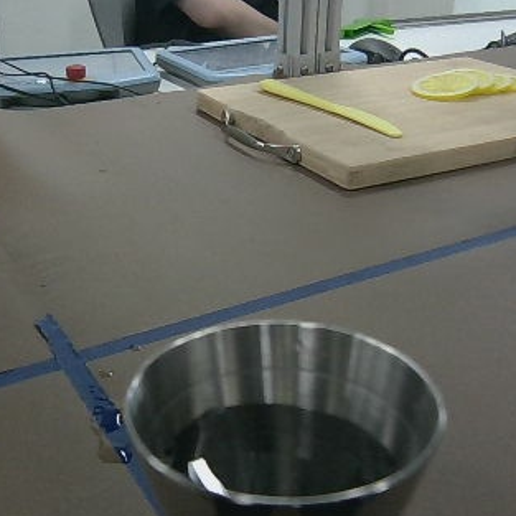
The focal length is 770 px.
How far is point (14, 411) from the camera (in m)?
0.308
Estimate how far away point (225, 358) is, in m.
0.202
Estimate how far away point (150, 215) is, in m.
0.488
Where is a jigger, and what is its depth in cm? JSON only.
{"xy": [286, 437], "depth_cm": 19.9}
